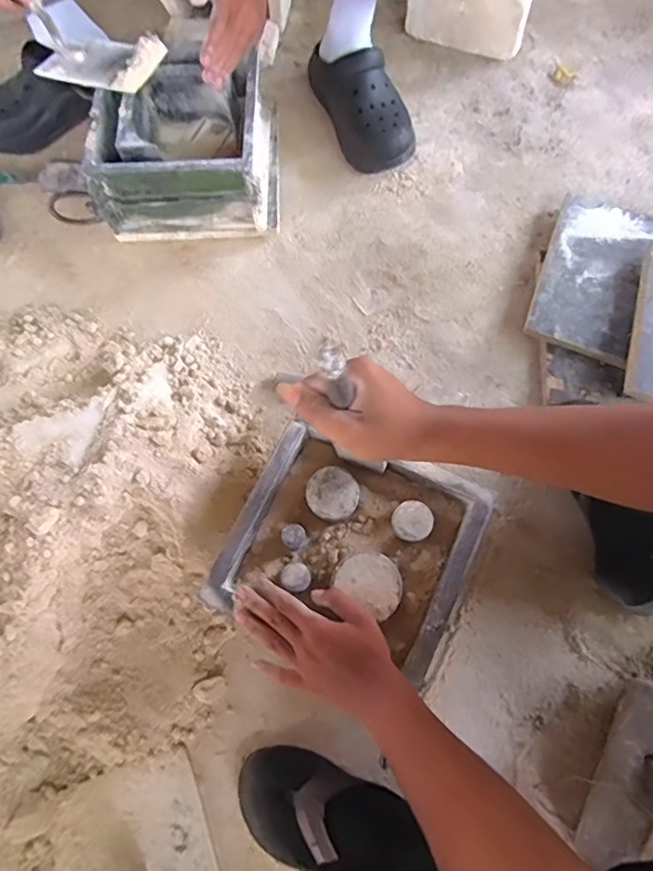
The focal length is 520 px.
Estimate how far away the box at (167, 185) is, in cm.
76.6
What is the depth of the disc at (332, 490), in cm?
59.3
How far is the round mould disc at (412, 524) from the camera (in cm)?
57.6
